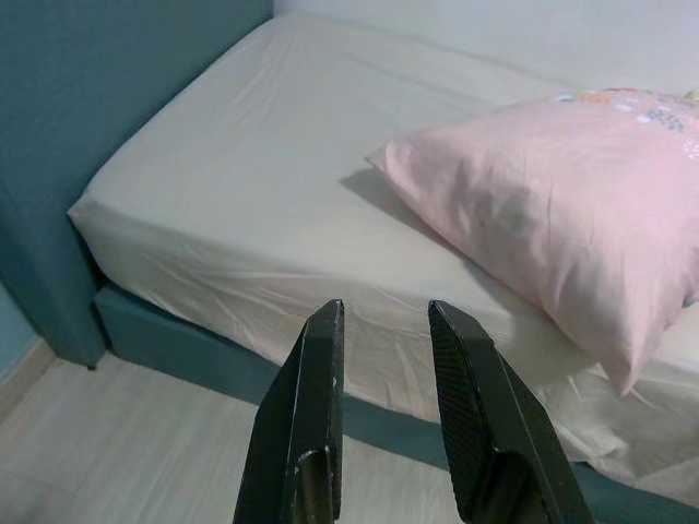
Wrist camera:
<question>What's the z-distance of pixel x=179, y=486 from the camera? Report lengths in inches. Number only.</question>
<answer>29.4</answer>
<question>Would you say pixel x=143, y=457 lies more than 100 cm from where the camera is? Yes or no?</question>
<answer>no</answer>
